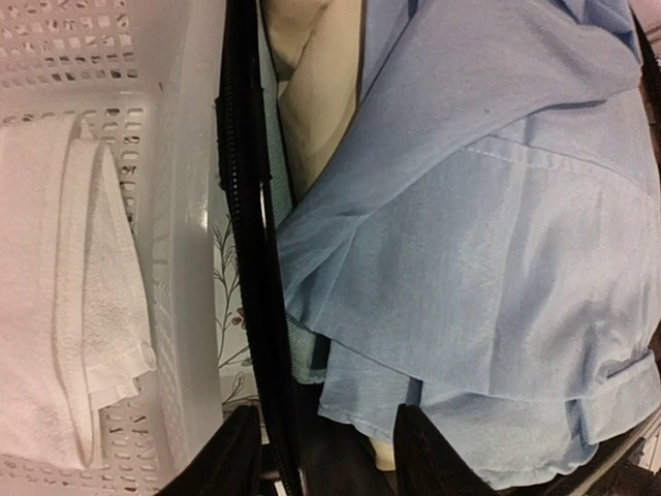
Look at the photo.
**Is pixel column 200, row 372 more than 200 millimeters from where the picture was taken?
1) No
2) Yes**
1) No

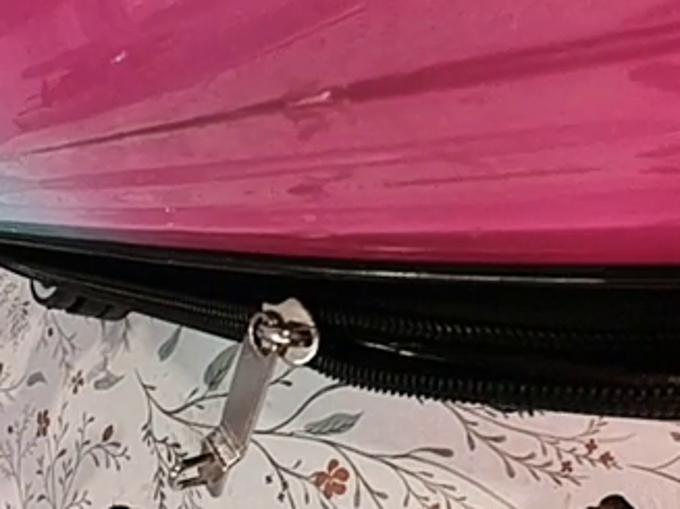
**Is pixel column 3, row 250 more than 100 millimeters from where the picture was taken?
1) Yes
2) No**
1) Yes

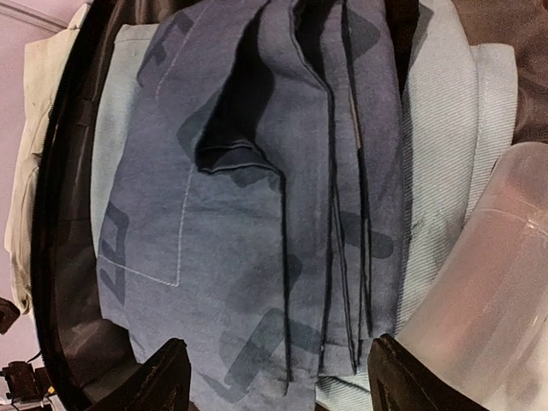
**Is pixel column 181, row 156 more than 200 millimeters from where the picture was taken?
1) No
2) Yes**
1) No

